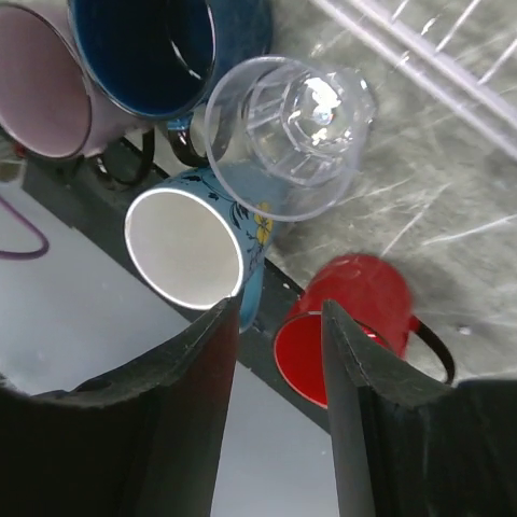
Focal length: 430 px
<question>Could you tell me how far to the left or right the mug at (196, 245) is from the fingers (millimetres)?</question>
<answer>Left: 57 millimetres</answer>
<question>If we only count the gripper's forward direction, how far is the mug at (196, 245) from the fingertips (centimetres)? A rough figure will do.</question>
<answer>10 centimetres</answer>
